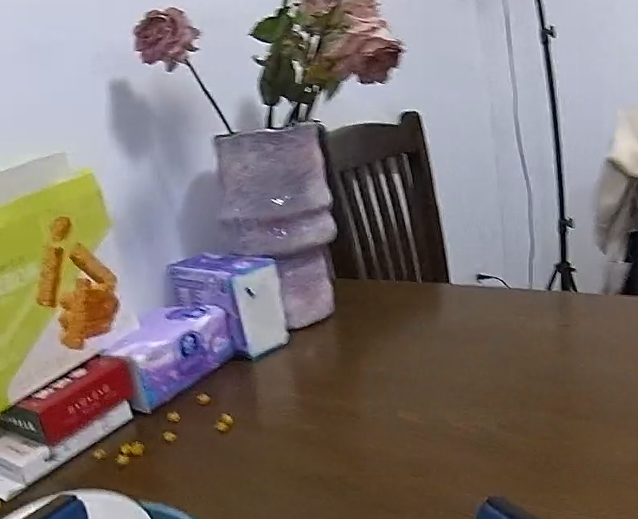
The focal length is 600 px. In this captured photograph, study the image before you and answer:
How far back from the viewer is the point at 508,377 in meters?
0.52

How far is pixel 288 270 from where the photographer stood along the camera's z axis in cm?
69.7

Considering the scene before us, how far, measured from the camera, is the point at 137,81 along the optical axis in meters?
0.67

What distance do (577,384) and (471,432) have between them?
126 mm

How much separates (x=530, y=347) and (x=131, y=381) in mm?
397

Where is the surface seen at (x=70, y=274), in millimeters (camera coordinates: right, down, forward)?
(-230, 8, 521)

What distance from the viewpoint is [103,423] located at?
0.51 meters

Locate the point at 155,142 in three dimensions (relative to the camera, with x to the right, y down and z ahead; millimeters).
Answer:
(-196, -146, 701)

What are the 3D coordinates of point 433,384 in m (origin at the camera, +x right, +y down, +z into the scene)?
(0.106, 0.112, 0.532)

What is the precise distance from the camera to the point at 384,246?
114.1 centimetres

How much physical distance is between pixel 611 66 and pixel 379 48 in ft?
4.75

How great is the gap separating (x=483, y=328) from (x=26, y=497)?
1.615 ft

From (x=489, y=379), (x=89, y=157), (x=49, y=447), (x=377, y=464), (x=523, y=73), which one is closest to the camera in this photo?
(x=377, y=464)

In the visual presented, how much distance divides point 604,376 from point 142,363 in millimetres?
428

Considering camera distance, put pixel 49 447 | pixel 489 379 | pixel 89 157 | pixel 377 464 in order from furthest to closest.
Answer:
pixel 89 157, pixel 489 379, pixel 49 447, pixel 377 464

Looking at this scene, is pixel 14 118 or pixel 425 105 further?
pixel 425 105

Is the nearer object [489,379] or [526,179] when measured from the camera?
[489,379]

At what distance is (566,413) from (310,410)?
0.723 feet

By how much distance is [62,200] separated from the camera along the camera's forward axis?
517 mm

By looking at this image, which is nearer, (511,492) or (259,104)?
(511,492)

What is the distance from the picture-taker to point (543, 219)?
1747 millimetres

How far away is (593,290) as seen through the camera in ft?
5.67

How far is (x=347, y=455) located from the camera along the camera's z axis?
1.422 feet
